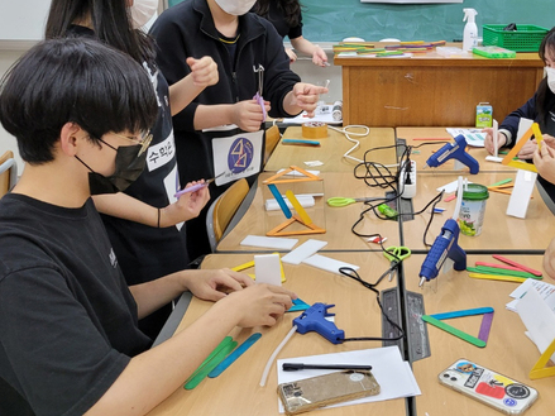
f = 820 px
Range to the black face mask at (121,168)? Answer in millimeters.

1294

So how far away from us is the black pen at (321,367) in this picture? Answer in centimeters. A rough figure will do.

131

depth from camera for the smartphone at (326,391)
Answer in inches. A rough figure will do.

49

